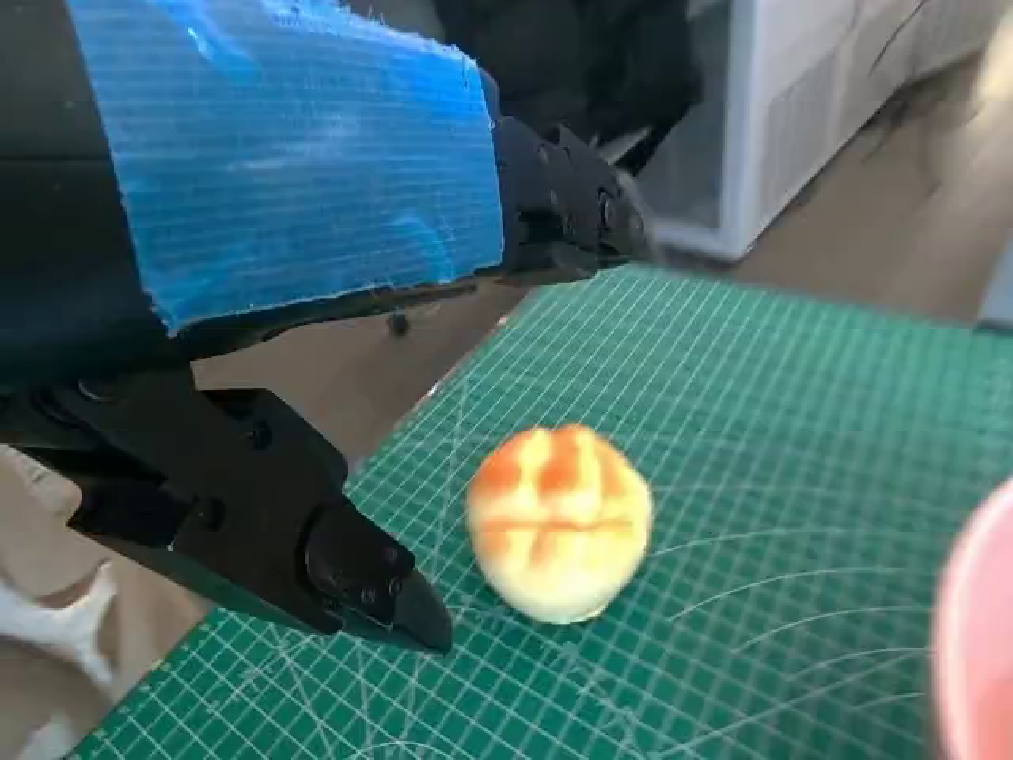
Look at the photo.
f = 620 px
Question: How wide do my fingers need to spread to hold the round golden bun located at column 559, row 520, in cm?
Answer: Approx. 7.6 centimetres.

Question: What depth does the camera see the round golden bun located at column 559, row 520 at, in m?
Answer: Approx. 0.233 metres.

